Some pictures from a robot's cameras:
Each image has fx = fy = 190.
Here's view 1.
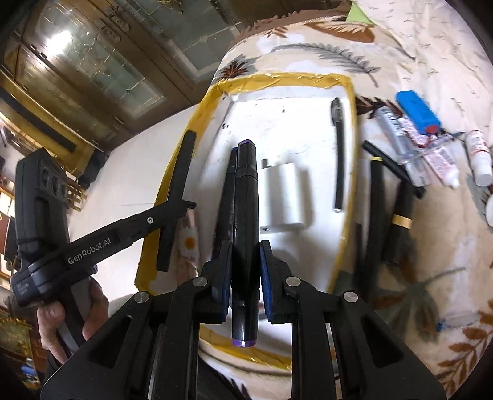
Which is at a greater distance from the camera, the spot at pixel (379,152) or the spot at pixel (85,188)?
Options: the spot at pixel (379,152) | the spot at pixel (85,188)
the spot at pixel (85,188)
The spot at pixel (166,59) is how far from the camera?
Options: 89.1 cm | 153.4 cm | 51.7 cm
89.1 cm
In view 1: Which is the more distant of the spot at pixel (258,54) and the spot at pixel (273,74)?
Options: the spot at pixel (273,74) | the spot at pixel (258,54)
the spot at pixel (258,54)
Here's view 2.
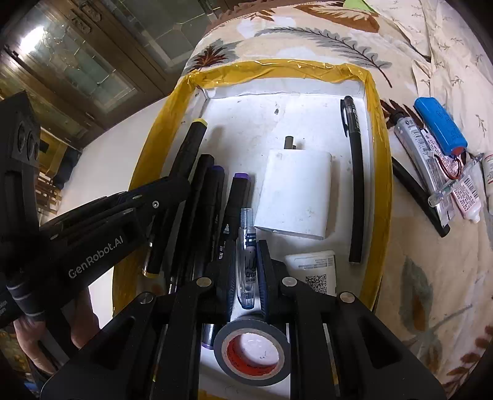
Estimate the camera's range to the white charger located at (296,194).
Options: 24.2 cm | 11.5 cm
11.5 cm
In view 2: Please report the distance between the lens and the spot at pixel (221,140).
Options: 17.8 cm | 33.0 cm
17.8 cm
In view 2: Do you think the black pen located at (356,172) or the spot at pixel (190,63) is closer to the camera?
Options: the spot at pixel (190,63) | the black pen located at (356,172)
the black pen located at (356,172)
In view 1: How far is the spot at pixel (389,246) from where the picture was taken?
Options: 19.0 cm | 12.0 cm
12.0 cm
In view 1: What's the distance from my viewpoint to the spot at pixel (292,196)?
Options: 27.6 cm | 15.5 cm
15.5 cm
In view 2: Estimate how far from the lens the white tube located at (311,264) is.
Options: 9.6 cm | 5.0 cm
9.6 cm
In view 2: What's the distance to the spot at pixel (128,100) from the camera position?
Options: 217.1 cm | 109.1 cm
109.1 cm
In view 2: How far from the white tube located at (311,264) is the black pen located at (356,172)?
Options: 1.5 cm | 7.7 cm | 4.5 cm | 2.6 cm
7.7 cm
